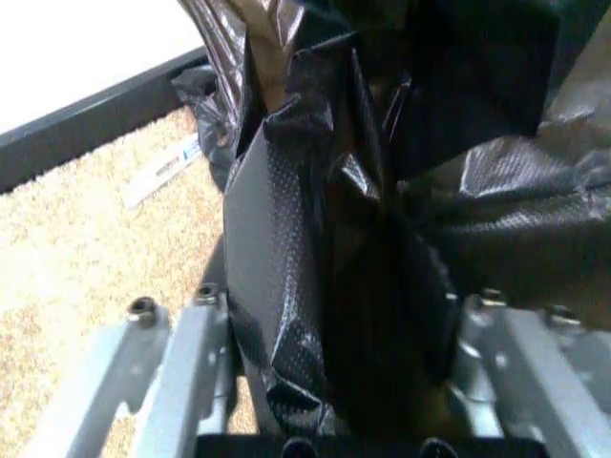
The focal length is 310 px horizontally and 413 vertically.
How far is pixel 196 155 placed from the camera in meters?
0.350

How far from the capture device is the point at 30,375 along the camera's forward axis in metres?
0.274

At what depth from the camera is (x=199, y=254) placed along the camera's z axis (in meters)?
0.323

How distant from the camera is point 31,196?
1.024 feet

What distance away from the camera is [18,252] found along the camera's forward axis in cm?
29.5

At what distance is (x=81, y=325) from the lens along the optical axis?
288mm

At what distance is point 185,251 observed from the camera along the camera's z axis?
32.2 centimetres

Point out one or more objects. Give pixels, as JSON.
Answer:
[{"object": "bag", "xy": [286, 248]}]
